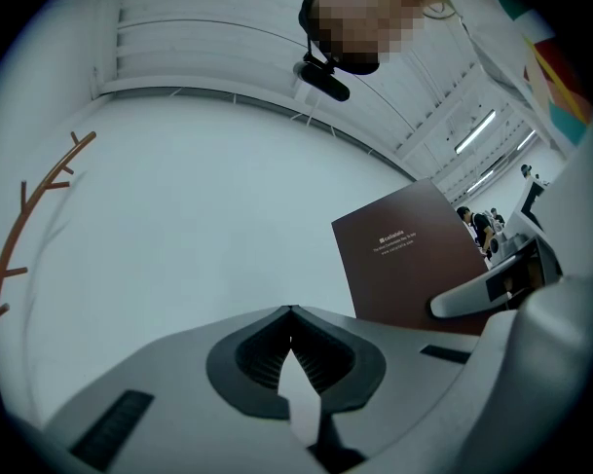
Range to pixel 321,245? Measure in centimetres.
Pixel 321,245 sits about 58.3cm away.
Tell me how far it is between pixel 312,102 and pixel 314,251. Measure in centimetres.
153.6cm or so.
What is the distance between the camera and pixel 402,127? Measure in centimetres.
I'd say 155.1cm.
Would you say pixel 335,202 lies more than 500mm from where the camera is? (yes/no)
yes
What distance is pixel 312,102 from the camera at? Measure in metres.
Maybe 1.161m.
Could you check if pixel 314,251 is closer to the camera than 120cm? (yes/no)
yes
